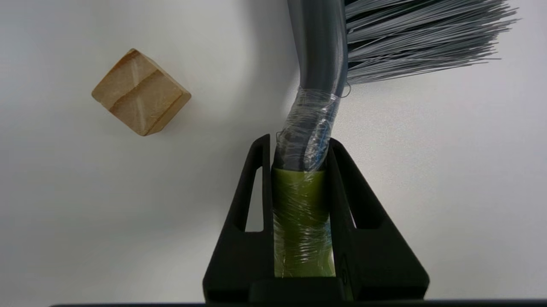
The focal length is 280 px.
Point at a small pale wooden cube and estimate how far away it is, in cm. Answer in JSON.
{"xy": [141, 91], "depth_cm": 10.7}
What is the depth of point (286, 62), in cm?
14.0
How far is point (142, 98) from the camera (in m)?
0.11
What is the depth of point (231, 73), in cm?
13.7
